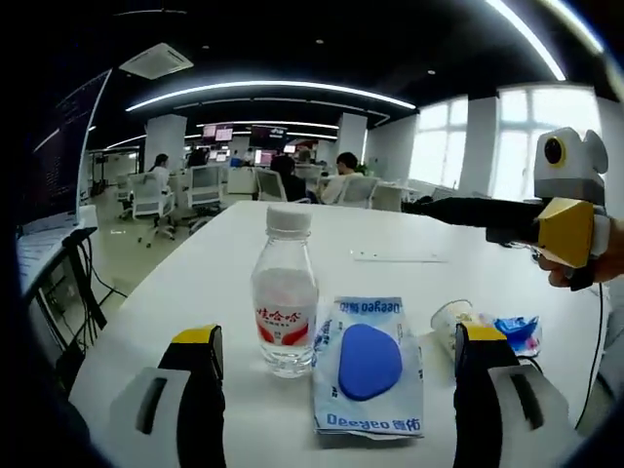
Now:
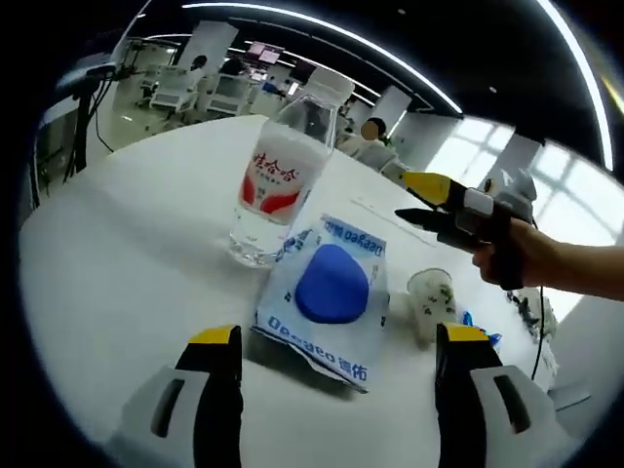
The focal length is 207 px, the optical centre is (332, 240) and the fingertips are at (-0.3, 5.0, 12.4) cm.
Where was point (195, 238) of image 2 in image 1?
[239, 369]
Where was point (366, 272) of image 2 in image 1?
[391, 335]
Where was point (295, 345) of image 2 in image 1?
[354, 430]
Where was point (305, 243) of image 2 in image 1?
[330, 335]
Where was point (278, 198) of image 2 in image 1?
[293, 334]
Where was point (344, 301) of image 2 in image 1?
[382, 370]
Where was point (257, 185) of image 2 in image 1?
[272, 331]
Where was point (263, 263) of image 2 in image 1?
[304, 370]
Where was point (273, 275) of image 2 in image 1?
[315, 380]
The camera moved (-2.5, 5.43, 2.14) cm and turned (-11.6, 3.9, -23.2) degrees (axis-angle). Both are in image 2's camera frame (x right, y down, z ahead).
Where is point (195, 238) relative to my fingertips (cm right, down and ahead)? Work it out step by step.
In image 1: (239, 369)
Lens distortion: too large to triangulate
Depth by eye ≈ 17.0 cm
Right of the camera ≈ -13.4 cm
Down from the camera ≈ -0.2 cm
From the fingertips = (right, down, depth) − fingertips = (-13.4, -0.2, 17.0) − (-0.3, 5.0, 12.4) = (-13.1, -5.2, 4.6) cm
If I closed now, would that point be between the fingertips? no
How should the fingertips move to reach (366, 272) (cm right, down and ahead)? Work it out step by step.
In image 1: (391, 335)
Lens distortion: too large to triangulate
Depth by eye ≈ 25.2 cm
Right of the camera = (x − centre x) × depth / focal length = (366 − 332) × 25.2 / 207 = 4.1 cm
Down from the camera = (y − centre y) × depth / focal length = (272 − 240) × 25.2 / 207 = 3.9 cm
From the fingertips = (right, down, depth) − fingertips = (4.1, 3.9, 25.2) − (-0.3, 5.0, 12.4) = (4.4, -1.1, 12.8) cm
If I closed now, would that point be between the fingertips? no
